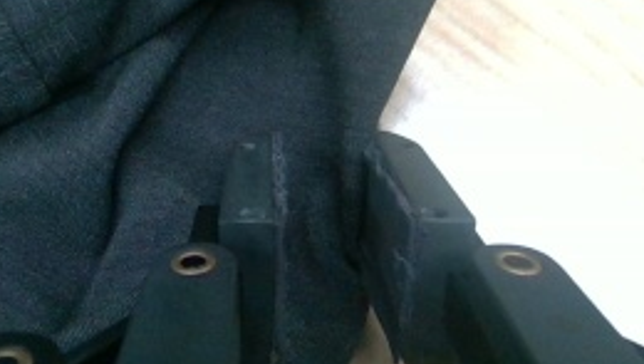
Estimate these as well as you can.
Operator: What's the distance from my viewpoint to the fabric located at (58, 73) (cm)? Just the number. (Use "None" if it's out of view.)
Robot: 9.2
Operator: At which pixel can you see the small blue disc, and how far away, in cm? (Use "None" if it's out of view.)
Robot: None
